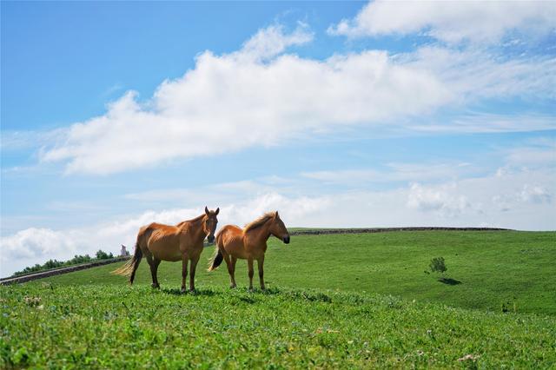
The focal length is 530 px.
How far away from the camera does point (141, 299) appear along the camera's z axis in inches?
806

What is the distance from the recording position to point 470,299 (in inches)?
1500

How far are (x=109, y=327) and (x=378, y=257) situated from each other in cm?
4240

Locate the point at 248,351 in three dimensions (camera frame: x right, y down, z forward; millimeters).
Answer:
(-719, 3991, 12781)

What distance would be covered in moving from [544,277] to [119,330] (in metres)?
39.0

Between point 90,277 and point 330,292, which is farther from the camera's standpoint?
point 90,277

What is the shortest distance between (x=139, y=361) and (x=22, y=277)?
43.0m

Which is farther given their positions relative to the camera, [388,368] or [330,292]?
[330,292]

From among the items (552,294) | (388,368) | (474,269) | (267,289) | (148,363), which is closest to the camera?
(148,363)

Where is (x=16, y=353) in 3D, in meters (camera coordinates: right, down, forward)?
(-5.19, 3.33, 10.56)

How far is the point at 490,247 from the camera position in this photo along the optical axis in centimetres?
5694

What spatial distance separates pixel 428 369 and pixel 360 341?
8.03 ft

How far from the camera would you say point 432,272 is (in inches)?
1785

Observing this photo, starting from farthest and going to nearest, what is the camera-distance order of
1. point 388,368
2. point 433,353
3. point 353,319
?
1. point 353,319
2. point 433,353
3. point 388,368

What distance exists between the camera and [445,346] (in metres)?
17.6

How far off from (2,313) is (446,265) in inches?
1624

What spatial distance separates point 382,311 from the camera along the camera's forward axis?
75.1ft

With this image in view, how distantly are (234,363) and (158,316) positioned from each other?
557cm

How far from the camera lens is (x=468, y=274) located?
44.3m

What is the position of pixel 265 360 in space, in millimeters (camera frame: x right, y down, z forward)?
(-286, 3991, 12086)

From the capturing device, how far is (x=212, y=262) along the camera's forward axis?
2959 centimetres

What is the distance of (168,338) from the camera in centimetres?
1291

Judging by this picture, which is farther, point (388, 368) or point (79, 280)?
point (79, 280)
